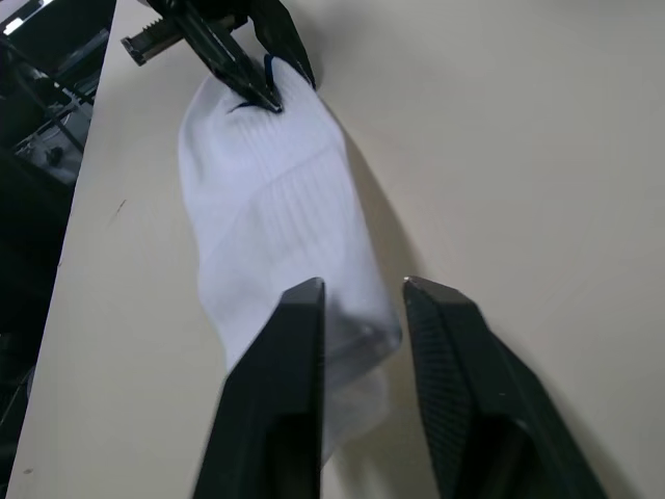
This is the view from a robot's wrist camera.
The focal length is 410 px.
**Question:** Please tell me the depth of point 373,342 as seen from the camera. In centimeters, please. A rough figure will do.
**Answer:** Approximately 10 cm.

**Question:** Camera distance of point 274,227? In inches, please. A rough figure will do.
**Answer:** 6 in from the camera.

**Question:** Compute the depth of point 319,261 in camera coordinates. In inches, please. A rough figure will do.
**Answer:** Close to 5 in.

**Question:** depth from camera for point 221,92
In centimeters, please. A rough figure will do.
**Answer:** The depth is 22 cm.

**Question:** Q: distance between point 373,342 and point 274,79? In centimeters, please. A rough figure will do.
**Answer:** Roughly 15 cm in a straight line.

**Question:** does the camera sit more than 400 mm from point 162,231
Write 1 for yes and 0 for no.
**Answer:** 0

